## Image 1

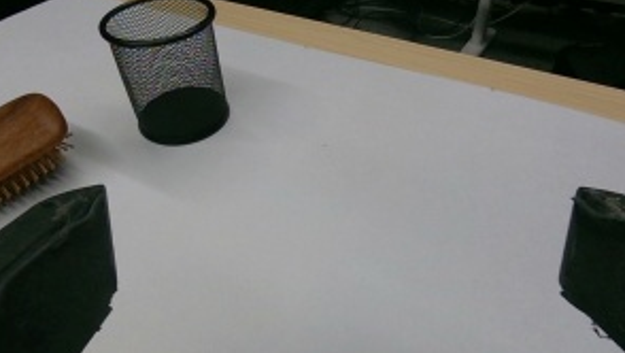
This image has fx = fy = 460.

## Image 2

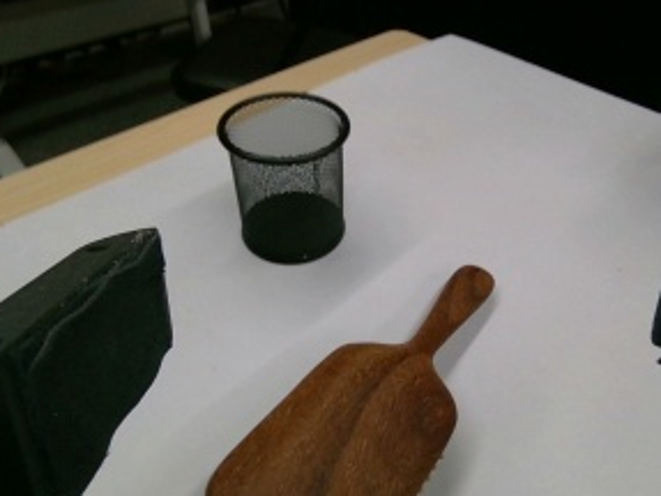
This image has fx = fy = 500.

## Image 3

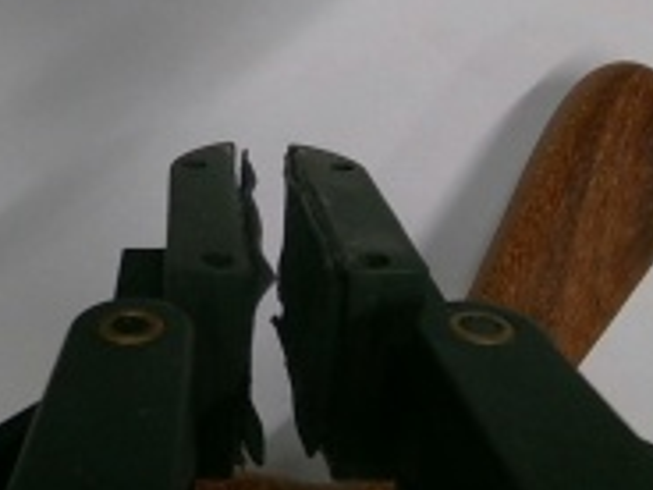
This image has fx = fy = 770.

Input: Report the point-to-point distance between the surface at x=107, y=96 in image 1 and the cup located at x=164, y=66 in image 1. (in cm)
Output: 14.6
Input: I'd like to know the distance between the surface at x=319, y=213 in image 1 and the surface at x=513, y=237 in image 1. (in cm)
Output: 12.9
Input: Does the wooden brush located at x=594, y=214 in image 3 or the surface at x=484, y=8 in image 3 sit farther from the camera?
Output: surface at x=484, y=8 in image 3
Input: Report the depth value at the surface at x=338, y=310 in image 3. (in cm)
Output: 7.7
